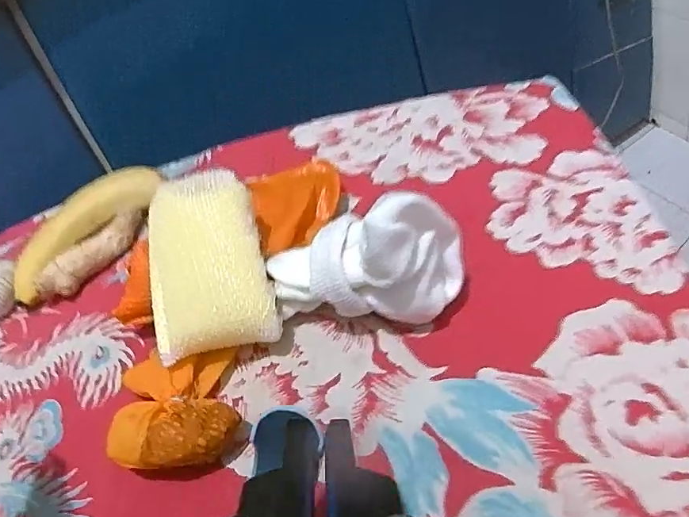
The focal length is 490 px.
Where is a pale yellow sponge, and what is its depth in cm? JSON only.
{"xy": [212, 296], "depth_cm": 20.2}
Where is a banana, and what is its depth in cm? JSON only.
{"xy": [124, 189], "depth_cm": 33.2}
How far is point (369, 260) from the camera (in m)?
0.172
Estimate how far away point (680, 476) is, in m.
0.124
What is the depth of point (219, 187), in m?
0.223
